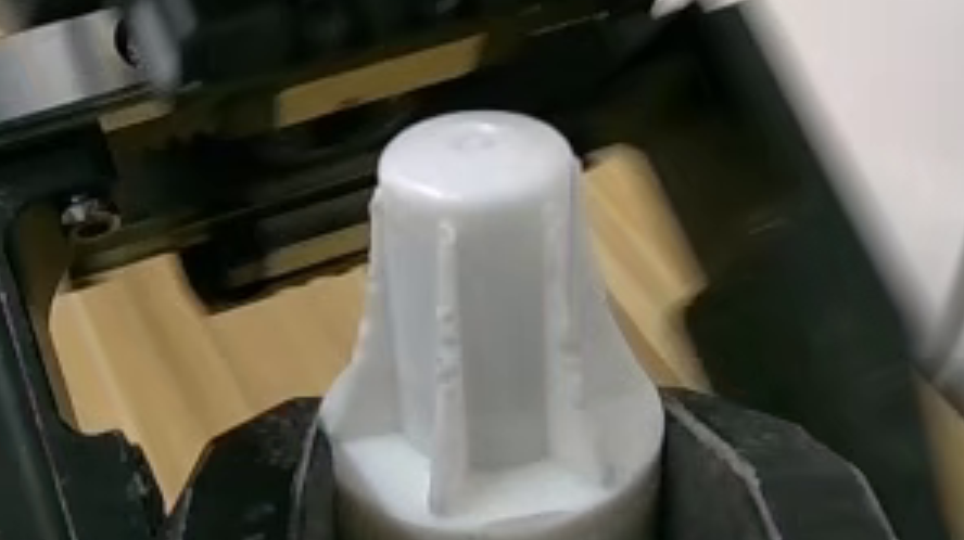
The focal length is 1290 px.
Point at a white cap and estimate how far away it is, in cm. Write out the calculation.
Position in the image: (490, 418)
Edge pixels: (324, 416), (662, 416)
Size in pixels = 662 − 324 = 338 px
True size ≈ 2.4 cm
Distance from the camera = focal length × true size ÷ size in pixels = 1290 × 2.4 ÷ 338 = 9.2 cm
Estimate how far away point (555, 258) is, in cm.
8.4
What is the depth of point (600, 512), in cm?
8.5
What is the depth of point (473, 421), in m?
0.085
